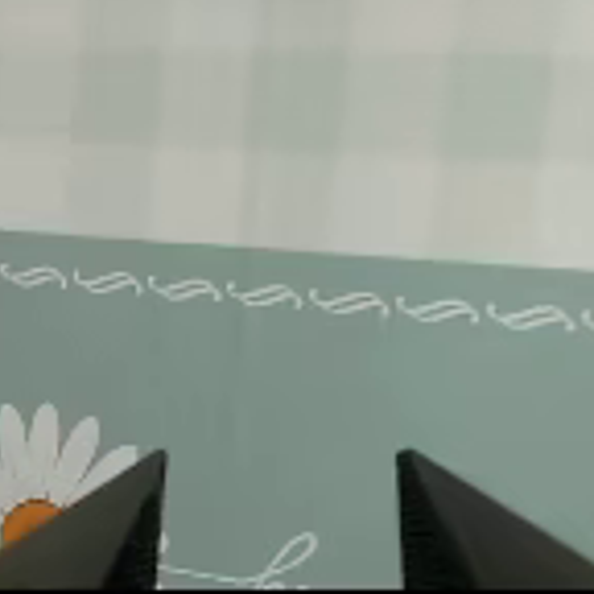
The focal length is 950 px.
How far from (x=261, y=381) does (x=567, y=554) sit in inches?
10.02

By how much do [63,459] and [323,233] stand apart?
0.501 feet

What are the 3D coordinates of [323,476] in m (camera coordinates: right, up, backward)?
(0.011, -0.073, -0.385)

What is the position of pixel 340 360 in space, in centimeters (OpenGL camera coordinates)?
(1.8, -2.6, -38.5)

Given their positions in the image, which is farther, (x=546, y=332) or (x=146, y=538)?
(x=546, y=332)

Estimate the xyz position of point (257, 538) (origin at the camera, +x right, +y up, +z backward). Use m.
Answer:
(-0.016, -0.100, -0.392)

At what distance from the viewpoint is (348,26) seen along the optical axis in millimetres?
383

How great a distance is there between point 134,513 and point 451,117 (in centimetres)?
25.5

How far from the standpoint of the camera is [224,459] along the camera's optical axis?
1.300 feet

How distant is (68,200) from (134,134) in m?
0.042

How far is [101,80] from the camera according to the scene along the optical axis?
411 mm

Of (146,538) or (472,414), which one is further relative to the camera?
(472,414)

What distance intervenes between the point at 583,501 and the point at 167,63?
0.805 feet

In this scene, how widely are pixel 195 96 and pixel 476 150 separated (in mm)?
120

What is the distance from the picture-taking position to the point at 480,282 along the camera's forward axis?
372mm

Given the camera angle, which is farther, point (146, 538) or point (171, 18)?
point (171, 18)

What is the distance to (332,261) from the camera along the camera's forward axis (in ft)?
1.268

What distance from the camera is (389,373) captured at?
14.96 inches

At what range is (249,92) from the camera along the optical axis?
394 mm

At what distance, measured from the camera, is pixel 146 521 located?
6.68 inches

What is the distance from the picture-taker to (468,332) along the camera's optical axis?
37.2cm
